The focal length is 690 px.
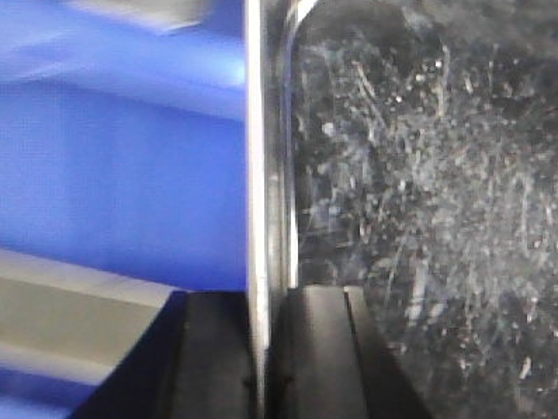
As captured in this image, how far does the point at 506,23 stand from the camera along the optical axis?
0.519 ft

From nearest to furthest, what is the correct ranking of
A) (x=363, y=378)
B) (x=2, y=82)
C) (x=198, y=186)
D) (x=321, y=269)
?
(x=363, y=378) → (x=321, y=269) → (x=2, y=82) → (x=198, y=186)

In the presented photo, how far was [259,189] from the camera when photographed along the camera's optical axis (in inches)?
4.54

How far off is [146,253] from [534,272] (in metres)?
0.22

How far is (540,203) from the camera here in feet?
0.51

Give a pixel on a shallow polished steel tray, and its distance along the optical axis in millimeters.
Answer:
(494, 191), 155 millimeters

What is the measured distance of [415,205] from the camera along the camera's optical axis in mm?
152

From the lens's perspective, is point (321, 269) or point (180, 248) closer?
point (321, 269)

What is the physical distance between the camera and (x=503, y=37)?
15.8cm

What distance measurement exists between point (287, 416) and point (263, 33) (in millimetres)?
77

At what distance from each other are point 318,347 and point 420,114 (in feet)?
0.26

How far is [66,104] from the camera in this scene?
0.814ft

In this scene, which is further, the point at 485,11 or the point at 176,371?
the point at 485,11

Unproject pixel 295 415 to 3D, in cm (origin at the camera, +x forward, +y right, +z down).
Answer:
(8.1, 0.2, 2.3)

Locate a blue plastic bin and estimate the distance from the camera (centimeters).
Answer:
(31, 107), 25.5 centimeters

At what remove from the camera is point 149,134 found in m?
0.26

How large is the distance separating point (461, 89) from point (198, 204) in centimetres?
16.4

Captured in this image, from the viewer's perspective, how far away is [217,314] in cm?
10.0

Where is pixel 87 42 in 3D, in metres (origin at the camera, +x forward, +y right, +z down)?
(0.205, -0.058, -0.050)
